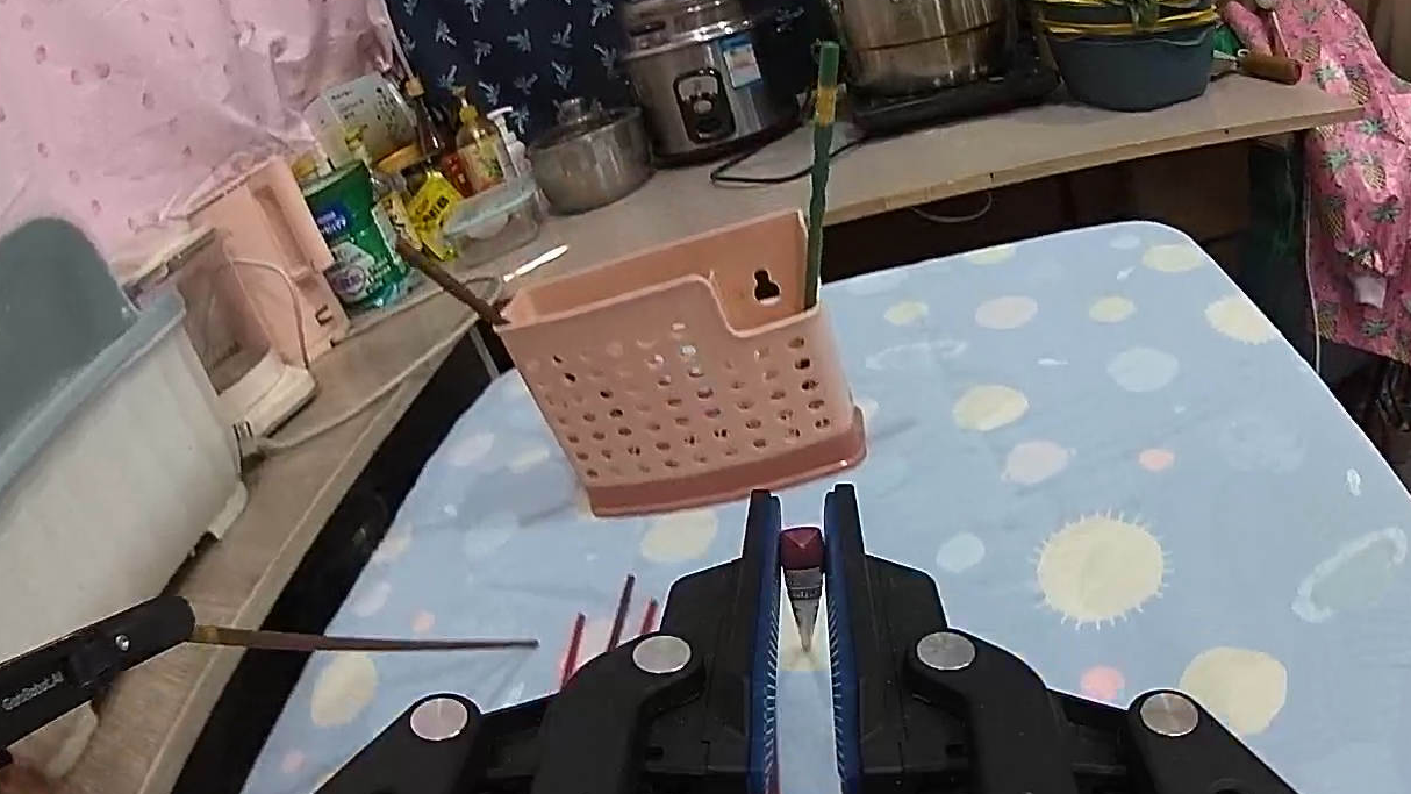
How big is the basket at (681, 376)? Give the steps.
Physical size ≈ 15.9 cm
Opposite edges: (644, 252), (719, 501)
Size in the image = sqrt((719 - 644)^2 + (501 - 252)^2) = 260 px
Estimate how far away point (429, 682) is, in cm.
34.9
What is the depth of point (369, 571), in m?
0.459
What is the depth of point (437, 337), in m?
0.659
